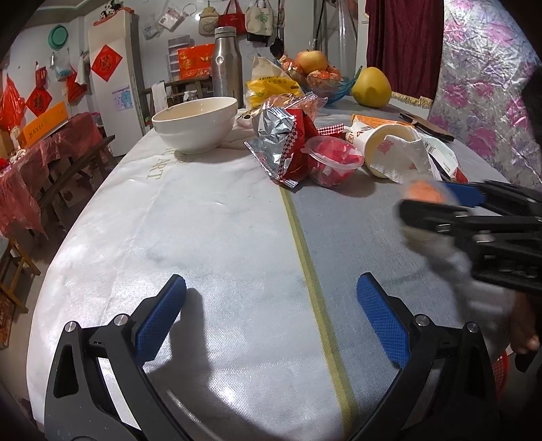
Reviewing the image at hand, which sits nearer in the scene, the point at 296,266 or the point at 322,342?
the point at 322,342

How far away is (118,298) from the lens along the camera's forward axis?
0.342ft

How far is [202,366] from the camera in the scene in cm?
8.0

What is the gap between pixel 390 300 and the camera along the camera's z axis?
79 millimetres

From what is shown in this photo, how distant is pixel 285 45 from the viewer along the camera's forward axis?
1.676 meters

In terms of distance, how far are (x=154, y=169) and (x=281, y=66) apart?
0.382m

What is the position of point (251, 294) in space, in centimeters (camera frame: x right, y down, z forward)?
(-1.1, 4.3, 11.3)

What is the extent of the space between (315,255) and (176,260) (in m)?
0.093

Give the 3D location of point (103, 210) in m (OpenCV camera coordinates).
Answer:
(-0.182, -0.009, 0.172)

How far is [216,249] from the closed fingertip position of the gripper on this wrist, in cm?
4.0

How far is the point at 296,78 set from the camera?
0.408m

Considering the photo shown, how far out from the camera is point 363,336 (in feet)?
0.296

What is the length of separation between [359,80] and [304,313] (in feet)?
2.034

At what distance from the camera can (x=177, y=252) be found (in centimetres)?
13.5

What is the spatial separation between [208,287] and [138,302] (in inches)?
1.93

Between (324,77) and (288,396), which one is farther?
(324,77)

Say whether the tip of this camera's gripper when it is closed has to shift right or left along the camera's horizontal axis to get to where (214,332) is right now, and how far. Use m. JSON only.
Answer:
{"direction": "left", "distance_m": 0.029}

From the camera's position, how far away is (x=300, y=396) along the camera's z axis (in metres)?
0.070

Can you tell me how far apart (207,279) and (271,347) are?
56 mm

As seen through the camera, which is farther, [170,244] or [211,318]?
[170,244]

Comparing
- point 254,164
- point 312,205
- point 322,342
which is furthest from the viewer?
point 254,164

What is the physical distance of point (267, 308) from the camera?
107mm

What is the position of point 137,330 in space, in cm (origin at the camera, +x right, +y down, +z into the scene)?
(-5.2, 4.3, 6.0)

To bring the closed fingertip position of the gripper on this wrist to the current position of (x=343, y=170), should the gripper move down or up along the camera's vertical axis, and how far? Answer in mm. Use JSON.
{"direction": "up", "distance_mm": 76}

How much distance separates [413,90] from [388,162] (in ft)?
2.685

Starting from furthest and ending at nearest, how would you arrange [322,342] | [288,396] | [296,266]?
[296,266] → [322,342] → [288,396]

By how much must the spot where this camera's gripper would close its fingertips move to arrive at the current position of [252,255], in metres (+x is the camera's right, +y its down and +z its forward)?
(-0.012, -0.011, 0.003)
